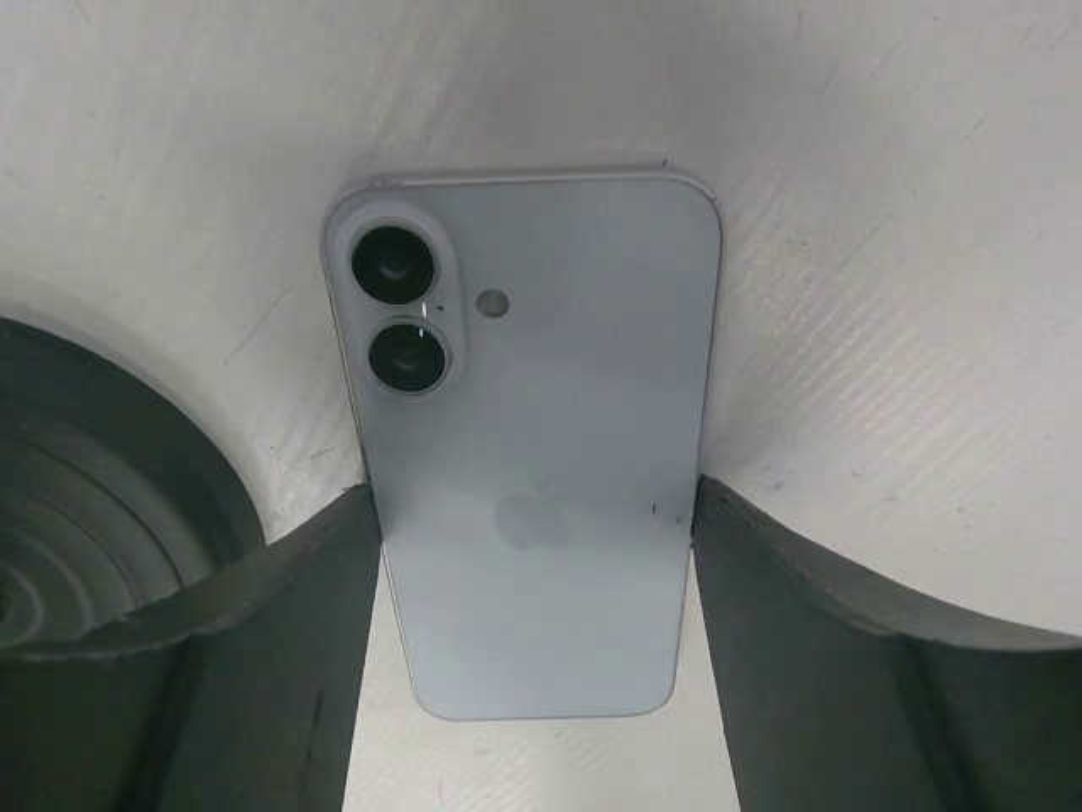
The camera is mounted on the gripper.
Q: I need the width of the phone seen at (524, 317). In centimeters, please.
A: Around 7.2 cm, I'd say.
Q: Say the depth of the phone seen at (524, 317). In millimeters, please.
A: 128 mm, roughly.
